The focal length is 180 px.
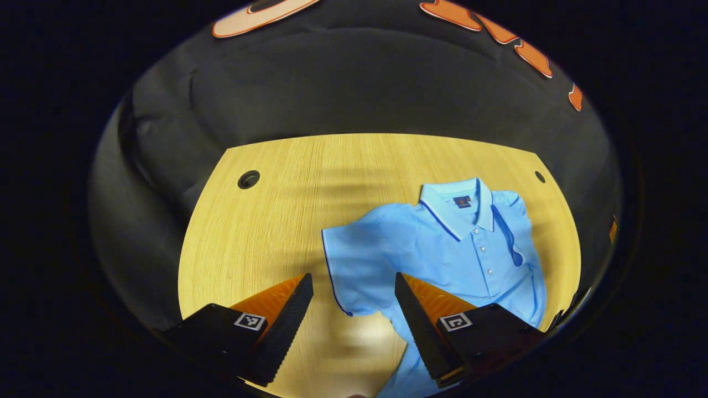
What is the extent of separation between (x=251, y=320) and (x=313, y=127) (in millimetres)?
415

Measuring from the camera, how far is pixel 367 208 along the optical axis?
0.928 ft

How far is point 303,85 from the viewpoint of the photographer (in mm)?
252

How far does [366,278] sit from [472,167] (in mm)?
360

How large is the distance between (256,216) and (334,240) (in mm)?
145

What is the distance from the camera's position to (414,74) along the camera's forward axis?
0.226m

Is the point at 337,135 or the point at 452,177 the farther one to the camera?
the point at 337,135

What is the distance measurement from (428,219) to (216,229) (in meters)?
0.375

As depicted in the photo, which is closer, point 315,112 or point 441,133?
point 315,112

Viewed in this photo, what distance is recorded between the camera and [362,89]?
0.896 ft

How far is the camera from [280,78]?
22.6 centimetres

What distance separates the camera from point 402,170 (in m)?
0.332

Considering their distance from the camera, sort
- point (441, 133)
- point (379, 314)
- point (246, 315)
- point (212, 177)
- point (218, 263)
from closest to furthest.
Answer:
point (246, 315), point (379, 314), point (218, 263), point (212, 177), point (441, 133)

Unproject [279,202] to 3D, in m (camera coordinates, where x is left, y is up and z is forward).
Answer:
(0.130, 0.001, 0.288)

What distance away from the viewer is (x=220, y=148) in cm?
38.0

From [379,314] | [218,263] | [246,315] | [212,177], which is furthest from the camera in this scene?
[212,177]

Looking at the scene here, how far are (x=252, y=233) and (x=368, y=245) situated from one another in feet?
0.623

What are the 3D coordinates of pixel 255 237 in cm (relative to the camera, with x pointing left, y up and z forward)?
(16.1, -6.4, 25.0)

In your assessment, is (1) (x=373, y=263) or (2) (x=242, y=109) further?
(2) (x=242, y=109)

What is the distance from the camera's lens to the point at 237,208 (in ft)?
0.919

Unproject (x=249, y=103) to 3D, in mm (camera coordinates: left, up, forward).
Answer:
(224, 240, 269)

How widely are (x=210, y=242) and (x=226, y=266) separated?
6.8 centimetres

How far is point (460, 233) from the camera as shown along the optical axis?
0.808ft
